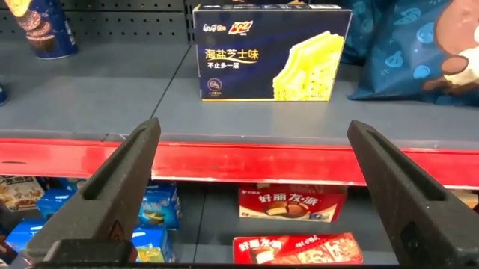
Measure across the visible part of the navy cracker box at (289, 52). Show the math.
Real span: about 16.4 cm
Endpoints: (197, 52), (340, 52)
Span in the image = 340 - 197 = 143 px
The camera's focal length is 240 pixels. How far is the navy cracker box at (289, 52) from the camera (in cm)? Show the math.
Depth = focal length * real span / span in the image = 240 * 16.4 / 143 = 27.5 cm
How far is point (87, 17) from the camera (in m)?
0.459
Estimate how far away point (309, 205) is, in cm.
60.8
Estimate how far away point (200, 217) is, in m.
0.640
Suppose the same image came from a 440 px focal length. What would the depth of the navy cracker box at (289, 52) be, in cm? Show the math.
Depth = focal length * real span / span in the image = 440 * 16.4 / 143 = 50.5 cm
